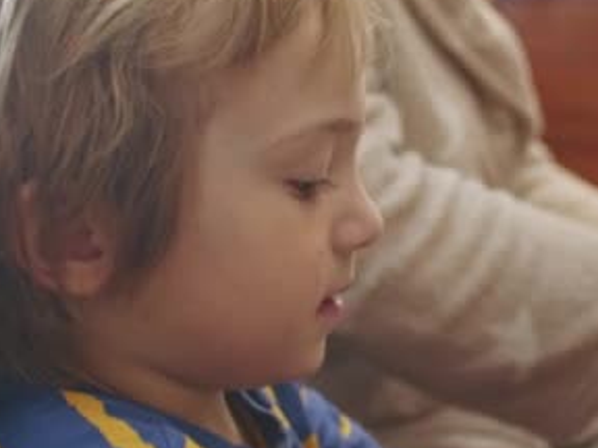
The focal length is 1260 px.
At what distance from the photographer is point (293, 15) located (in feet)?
1.70

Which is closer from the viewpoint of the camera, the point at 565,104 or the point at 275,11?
the point at 275,11

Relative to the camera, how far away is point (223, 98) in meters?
0.50

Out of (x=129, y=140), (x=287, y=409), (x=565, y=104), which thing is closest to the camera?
(x=129, y=140)

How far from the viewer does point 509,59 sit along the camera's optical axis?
101 cm

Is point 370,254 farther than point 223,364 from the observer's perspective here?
Yes

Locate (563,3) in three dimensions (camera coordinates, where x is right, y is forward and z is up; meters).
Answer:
(0.61, 2.90, 0.51)

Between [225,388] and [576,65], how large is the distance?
8.26 ft

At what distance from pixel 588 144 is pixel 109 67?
8.50ft

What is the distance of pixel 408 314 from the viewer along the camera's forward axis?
79cm

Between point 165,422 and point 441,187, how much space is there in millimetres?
370

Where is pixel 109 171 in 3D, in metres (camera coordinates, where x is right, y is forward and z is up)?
(-0.07, 0.50, 0.02)

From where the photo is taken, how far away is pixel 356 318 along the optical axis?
31.2 inches

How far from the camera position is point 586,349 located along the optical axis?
800 millimetres

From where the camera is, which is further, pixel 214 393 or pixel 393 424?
pixel 393 424

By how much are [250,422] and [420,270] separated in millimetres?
218

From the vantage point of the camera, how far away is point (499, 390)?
805 millimetres

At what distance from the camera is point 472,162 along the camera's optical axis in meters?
0.99

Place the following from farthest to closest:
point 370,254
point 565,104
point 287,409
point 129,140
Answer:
point 565,104, point 370,254, point 287,409, point 129,140

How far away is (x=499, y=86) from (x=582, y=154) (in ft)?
6.66

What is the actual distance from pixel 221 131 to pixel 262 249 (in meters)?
0.05

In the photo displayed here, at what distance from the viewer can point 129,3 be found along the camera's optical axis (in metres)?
0.49

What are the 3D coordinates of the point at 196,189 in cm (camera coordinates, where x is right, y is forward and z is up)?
(-4, 50, 1)
